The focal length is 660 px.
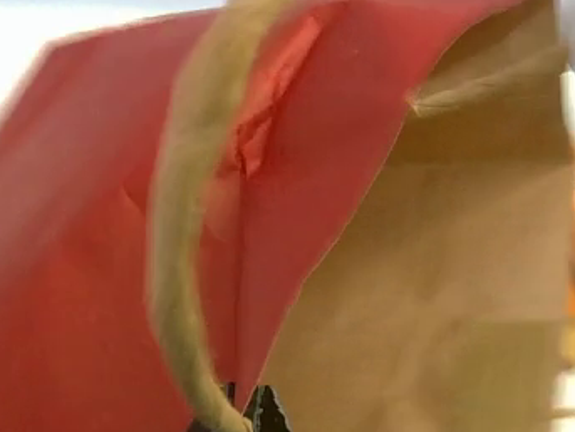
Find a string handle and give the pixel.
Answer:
[180, 211]

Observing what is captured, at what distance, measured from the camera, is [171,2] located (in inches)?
23.90

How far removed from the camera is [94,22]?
0.573m

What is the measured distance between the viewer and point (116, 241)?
0.595ft

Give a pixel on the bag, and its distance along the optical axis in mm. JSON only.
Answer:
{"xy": [46, 345], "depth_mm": 166}

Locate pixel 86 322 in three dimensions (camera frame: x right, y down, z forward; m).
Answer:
(-0.053, 0.028, 0.170)

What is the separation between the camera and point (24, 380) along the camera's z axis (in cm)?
16.2

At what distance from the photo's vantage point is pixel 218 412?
118 millimetres

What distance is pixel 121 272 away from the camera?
0.581 feet

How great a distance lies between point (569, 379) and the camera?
59.4 centimetres

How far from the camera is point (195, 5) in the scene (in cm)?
62.0
